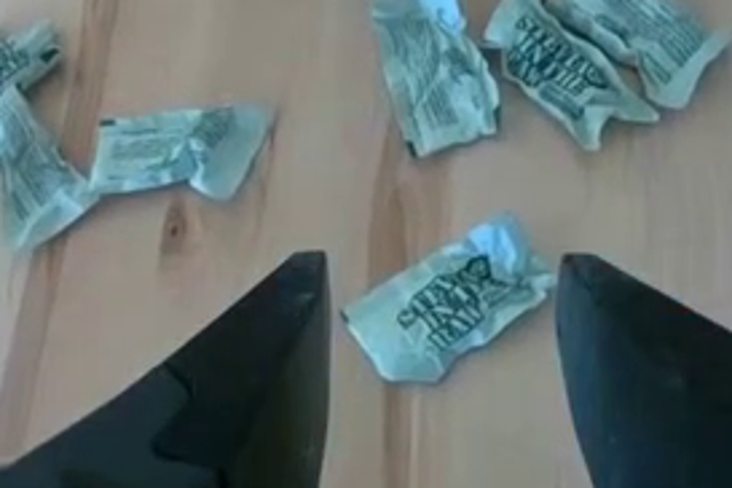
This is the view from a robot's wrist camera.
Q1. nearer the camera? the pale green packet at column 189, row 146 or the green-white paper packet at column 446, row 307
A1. The green-white paper packet

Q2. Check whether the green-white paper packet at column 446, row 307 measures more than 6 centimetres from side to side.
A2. No

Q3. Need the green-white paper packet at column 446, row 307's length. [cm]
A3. 5.0 centimetres

